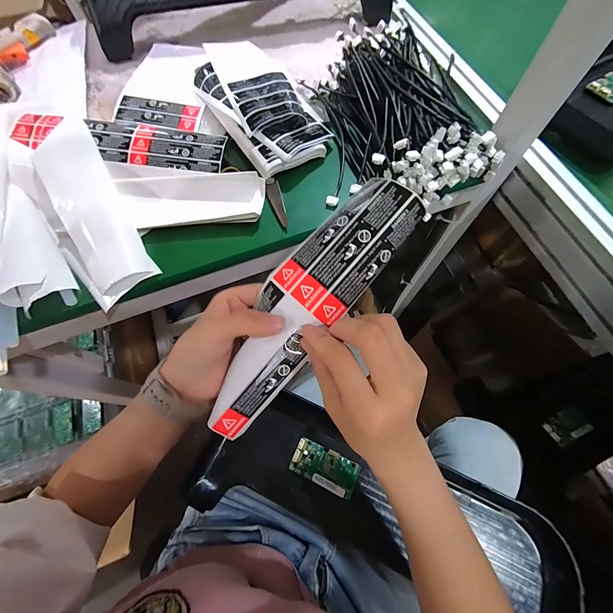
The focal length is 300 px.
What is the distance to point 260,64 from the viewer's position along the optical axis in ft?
1.518

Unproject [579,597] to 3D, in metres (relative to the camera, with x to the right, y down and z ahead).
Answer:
(0.314, 0.334, 0.341)

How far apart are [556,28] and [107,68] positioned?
2.038 ft

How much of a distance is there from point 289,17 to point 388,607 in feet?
3.036

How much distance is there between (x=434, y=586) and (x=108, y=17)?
2.683 ft

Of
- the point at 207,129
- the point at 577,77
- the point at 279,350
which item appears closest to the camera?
the point at 279,350

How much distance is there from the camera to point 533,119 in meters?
0.336

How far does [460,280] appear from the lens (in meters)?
1.098

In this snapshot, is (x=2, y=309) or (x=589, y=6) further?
(x=2, y=309)

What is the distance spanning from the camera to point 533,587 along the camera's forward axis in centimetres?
37.3

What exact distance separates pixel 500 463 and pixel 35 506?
1.848 ft

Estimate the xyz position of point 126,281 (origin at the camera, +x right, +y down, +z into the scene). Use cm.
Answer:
(-19.9, -2.7, 32.8)

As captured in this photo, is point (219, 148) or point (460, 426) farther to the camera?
point (460, 426)

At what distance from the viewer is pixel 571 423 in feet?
1.944

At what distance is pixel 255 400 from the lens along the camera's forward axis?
9.49 inches

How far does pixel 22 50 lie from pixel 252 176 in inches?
20.17

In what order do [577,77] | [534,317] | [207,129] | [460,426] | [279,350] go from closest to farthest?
[279,350]
[577,77]
[207,129]
[460,426]
[534,317]

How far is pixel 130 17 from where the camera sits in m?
0.460

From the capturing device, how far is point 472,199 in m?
0.451

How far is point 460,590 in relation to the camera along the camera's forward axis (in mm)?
244

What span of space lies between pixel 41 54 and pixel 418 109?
0.644m

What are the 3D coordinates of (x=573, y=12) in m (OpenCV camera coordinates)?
(0.240, -0.265, 0.267)

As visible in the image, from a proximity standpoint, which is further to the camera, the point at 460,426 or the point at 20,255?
the point at 460,426
